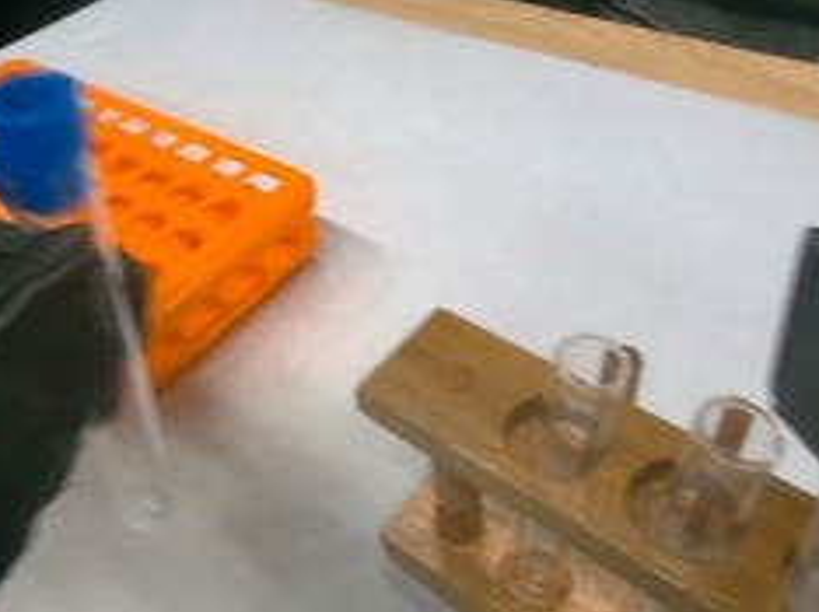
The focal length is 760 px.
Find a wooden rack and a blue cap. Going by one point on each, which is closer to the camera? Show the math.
Wooden rack: at (449, 393), depth ≈ 18.2 cm
Blue cap: at (29, 159), depth ≈ 11.5 cm
Comparison: 11.5 < 18.2
Closer: blue cap
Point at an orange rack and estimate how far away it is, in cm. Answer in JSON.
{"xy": [208, 201], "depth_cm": 31.7}
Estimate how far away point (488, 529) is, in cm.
22.7
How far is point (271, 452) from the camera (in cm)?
27.6
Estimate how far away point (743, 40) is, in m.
1.650
